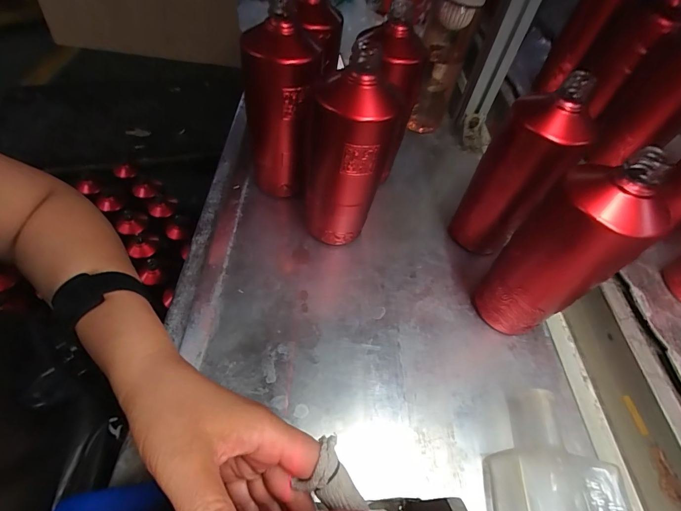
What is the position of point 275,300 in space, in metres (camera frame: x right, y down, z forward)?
(-0.071, 0.048, 0.373)

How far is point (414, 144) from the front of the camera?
0.610 m

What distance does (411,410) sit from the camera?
326 millimetres

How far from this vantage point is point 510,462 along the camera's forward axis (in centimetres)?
28.1

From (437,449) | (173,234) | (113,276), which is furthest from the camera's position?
(173,234)

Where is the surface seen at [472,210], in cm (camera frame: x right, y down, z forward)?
(17.3, -5.9, 45.1)

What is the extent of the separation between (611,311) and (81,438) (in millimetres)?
539

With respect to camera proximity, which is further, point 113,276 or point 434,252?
point 434,252

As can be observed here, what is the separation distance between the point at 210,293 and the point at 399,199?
293 millimetres

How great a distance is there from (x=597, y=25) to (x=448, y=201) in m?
0.459

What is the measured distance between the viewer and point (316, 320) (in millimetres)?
368

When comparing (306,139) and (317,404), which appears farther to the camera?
(306,139)

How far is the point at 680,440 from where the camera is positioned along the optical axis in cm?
30.8

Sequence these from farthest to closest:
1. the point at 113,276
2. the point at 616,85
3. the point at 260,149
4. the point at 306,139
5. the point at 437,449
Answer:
the point at 616,85, the point at 260,149, the point at 306,139, the point at 437,449, the point at 113,276

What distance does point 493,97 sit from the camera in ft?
1.986

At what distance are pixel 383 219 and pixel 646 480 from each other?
383mm

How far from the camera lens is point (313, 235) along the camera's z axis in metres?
0.426

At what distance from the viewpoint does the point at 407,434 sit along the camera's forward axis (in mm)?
314

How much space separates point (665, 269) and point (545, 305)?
0.251 meters

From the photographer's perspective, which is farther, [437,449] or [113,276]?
[437,449]

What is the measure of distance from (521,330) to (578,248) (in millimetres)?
131

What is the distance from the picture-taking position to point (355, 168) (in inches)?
12.78

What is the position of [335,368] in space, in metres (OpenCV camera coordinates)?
(-0.005, 0.112, 0.339)
